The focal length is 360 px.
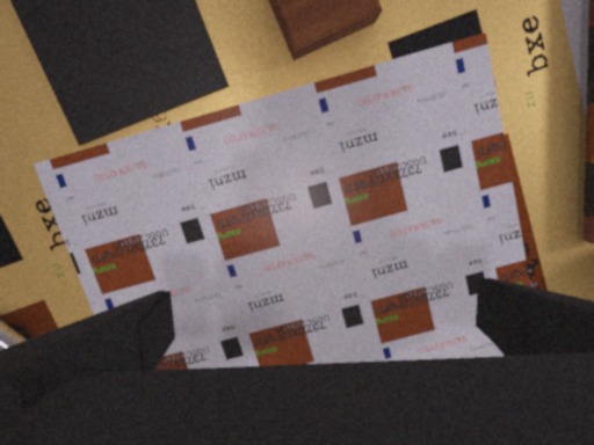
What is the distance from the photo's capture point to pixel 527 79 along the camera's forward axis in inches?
6.31

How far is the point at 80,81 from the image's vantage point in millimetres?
156

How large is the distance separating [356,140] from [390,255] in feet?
0.186

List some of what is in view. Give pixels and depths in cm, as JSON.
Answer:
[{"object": "tile", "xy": [121, 59], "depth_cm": 15.4}]

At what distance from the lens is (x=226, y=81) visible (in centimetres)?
15.6

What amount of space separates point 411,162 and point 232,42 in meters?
0.096

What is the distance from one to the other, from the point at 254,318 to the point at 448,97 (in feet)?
0.449

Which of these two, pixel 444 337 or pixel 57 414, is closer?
pixel 57 414

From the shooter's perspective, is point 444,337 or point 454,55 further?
point 444,337

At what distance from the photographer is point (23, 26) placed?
0.152m

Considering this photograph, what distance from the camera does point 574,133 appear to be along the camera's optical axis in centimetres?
16.4

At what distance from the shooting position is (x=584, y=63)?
160mm

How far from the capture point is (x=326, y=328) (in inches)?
7.05

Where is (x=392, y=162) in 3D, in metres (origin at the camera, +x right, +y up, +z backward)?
(0.044, 0.027, -0.166)

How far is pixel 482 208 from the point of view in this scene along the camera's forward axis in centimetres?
17.0

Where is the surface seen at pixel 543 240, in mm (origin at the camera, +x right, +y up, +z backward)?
(118, -9, -173)

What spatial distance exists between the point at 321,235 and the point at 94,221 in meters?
0.107

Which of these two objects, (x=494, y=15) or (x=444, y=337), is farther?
(x=444, y=337)
